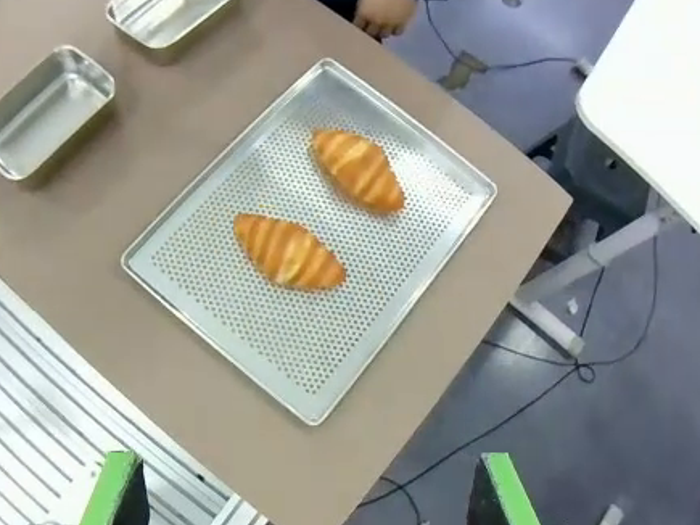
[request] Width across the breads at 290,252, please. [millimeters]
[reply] 76 millimeters
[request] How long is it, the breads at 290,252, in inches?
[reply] 4.9 inches
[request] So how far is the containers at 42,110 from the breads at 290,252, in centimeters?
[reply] 40.2 centimeters
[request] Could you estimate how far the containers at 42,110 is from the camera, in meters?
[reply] 0.711 meters
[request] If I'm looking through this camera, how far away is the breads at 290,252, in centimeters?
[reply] 66.2 centimeters
